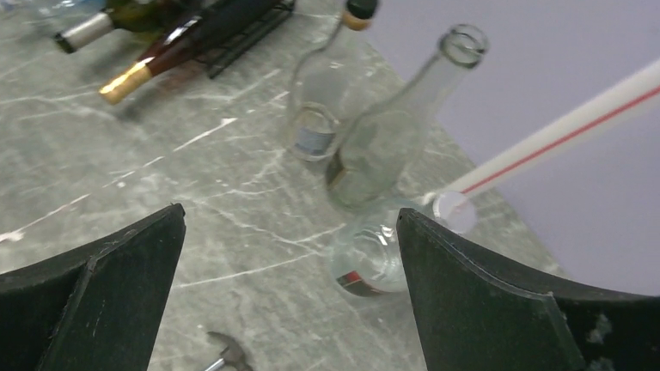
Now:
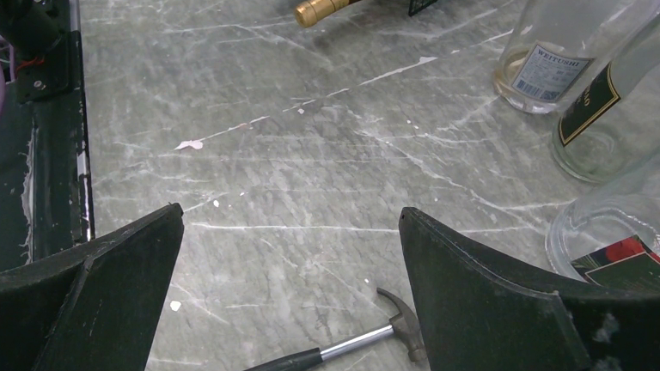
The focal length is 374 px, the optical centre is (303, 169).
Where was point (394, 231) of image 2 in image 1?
[218, 279]
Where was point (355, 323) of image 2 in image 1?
[195, 364]
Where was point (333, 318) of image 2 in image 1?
[176, 365]
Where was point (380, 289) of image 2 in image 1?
[211, 331]
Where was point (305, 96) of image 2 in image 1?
[123, 169]
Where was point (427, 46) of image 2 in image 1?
[227, 108]
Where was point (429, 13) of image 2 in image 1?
[226, 75]
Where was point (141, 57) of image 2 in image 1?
out of view
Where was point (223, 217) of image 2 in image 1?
hidden
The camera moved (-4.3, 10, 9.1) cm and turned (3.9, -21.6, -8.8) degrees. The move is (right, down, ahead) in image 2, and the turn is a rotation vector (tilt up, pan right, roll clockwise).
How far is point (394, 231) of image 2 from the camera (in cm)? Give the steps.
Same point in image 1: (218, 279)
Lens distortion: small
With the camera's turn undone = (218, 279) rotated by (-3.9, 21.6, 8.8) degrees = (342, 301)
Parallax in y = 301 - 231 = 70 px
Pixels from centre = 301 - 169 = 132 px
Depth = (focal length * move down - pixels from centre * move ahead) / parallax = (374 * 10 - 132 * 9.1) / 70 = (3740 - 1201.2) / 70 = 2538.8 / 70 = 36.3 cm
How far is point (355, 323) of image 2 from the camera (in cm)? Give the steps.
Same point in image 1: (195, 364)
Lens distortion: small
With the camera's turn undone = (195, 364) rotated by (-3.9, 21.6, 8.8) degrees = (307, 379)
Parallax in y = 379 - 323 = 56 px
Pixels from centre = 379 - 169 = 210 px
Depth = (focal length * move down - pixels from centre * move ahead) / parallax = (374 * 10 - 210 * 9.1) / 56 = (3740 - 1911) / 56 = 1829 / 56 = 32.7 cm
